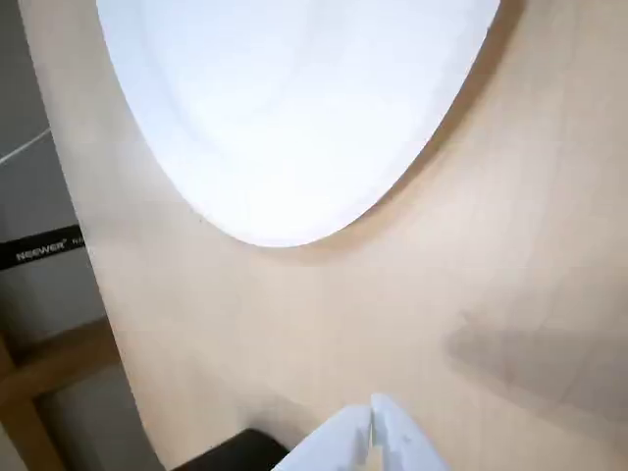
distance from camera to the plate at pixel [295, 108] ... 11cm
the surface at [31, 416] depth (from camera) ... 57cm
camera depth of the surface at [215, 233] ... 17cm
